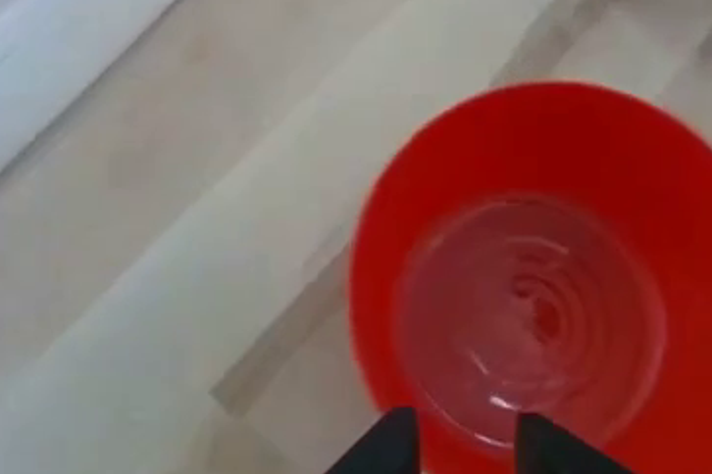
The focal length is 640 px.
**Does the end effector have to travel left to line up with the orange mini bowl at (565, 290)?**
No.

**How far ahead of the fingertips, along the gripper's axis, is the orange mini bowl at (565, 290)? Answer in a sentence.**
In the gripper's forward direction, the gap from the tips to the orange mini bowl at (565, 290) measures 10.6 centimetres.

